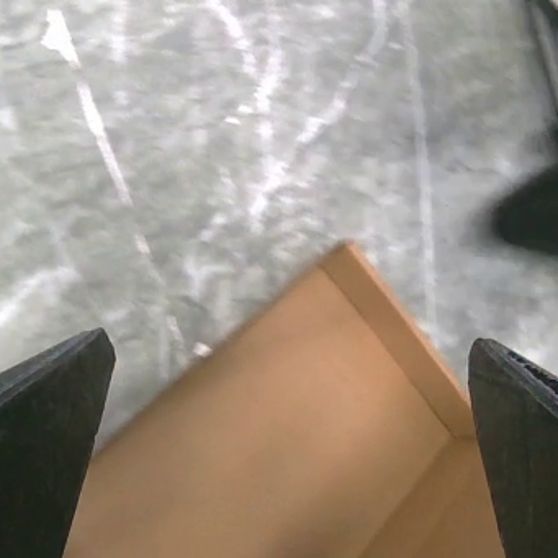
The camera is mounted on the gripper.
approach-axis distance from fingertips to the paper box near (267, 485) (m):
0.035
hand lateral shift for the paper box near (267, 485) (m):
left by 0.016
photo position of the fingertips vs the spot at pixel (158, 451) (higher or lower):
higher
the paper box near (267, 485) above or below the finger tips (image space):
below
